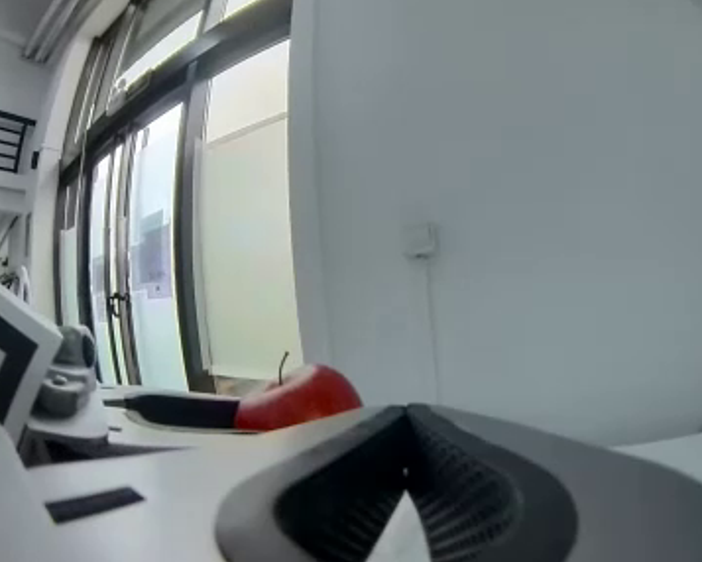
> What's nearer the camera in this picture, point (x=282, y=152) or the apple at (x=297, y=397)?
The apple at (x=297, y=397).
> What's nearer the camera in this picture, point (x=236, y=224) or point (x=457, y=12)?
Point (x=457, y=12).
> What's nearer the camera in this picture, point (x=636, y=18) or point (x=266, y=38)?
Point (x=636, y=18).
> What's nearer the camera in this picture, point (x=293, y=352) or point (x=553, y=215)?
Point (x=553, y=215).
